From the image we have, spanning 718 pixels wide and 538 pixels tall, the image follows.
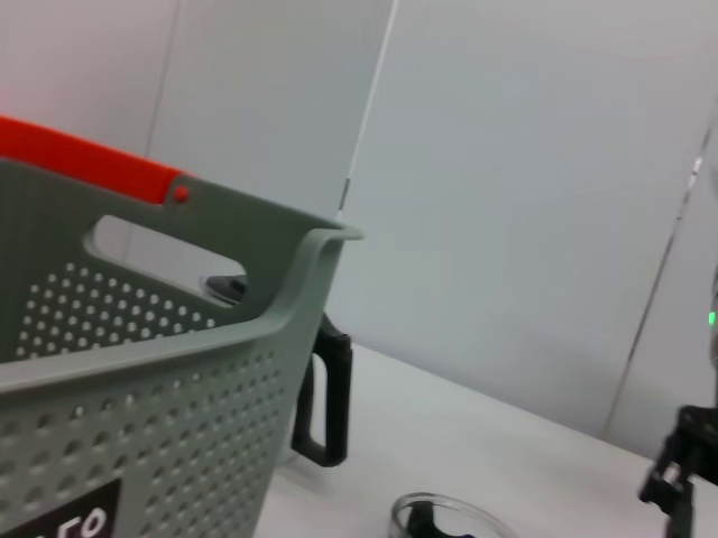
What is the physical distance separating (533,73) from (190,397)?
69.6 centimetres

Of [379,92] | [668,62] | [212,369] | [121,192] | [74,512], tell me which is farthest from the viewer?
[379,92]

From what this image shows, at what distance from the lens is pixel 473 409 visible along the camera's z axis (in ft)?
2.48

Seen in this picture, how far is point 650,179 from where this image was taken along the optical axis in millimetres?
767

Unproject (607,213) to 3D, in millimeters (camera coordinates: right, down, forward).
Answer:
(291, -69, 784)

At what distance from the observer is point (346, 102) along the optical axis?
2.826 ft

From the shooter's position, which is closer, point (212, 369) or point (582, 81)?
point (212, 369)

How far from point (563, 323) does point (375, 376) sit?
0.759 feet

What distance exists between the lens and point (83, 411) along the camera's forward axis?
18.2 cm

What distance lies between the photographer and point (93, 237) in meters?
0.41

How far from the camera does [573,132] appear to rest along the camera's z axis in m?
0.79

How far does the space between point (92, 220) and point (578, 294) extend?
1.897 ft

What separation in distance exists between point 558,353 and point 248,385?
620 millimetres

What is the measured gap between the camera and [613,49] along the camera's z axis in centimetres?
77.5

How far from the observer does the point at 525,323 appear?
2.707 ft

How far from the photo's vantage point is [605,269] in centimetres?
78.8

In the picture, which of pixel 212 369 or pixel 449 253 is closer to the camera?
pixel 212 369

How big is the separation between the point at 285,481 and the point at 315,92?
506mm

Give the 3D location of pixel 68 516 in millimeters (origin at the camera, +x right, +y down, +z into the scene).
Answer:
(-77, 66, 188)

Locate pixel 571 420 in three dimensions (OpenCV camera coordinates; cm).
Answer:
(25.9, 17.4, 81.1)

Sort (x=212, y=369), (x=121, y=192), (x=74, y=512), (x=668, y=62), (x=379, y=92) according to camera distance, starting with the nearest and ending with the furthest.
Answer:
(x=74, y=512) < (x=212, y=369) < (x=121, y=192) < (x=668, y=62) < (x=379, y=92)

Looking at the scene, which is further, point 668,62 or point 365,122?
point 365,122

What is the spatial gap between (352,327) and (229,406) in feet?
2.16
